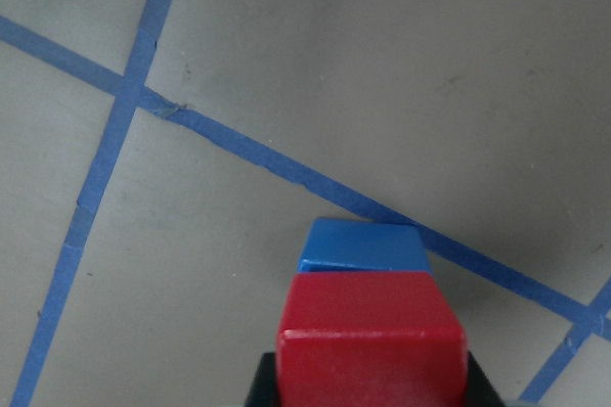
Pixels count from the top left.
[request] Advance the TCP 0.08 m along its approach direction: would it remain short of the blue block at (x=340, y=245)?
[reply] no
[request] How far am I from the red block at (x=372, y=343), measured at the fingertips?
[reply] 0.037 m
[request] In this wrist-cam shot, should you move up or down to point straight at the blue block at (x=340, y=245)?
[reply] up
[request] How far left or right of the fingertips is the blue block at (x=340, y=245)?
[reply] left: 0.008 m
